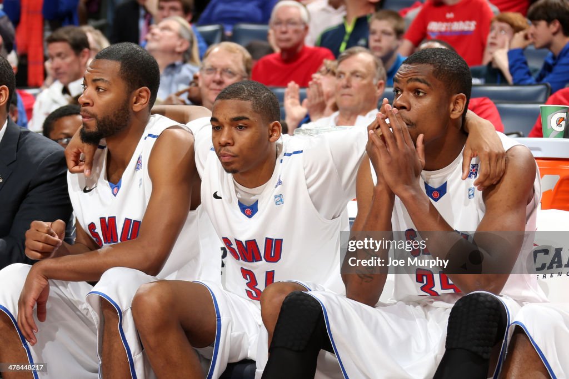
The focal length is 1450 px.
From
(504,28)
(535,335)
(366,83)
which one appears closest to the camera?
(535,335)

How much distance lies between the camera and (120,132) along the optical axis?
6.13m

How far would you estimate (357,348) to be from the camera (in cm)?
474

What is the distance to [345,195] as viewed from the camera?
578cm

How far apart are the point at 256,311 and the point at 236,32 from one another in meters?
9.42

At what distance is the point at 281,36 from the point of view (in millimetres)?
12516

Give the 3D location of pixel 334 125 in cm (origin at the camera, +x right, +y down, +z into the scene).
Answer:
(33, -43, 964)

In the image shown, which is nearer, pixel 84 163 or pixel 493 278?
pixel 493 278

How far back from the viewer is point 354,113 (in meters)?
9.47

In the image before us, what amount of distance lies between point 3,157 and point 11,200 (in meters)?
0.23

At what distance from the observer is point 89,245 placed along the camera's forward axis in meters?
6.36

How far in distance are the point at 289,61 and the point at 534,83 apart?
2.90 m

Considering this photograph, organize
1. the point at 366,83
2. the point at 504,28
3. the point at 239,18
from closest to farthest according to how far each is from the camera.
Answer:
the point at 366,83 < the point at 504,28 < the point at 239,18

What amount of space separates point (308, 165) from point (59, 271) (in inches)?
40.7

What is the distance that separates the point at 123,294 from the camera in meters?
5.13

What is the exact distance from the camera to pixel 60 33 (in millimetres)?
12086

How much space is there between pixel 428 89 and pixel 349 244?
63 centimetres

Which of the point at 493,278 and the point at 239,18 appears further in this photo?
the point at 239,18

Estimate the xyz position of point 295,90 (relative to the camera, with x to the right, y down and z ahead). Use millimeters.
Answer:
(76, -699, 10195)

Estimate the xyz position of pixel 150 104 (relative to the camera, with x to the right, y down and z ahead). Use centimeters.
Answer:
(-58, -37, 629)

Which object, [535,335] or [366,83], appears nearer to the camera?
[535,335]

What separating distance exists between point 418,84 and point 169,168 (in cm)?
117

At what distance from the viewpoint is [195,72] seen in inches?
485
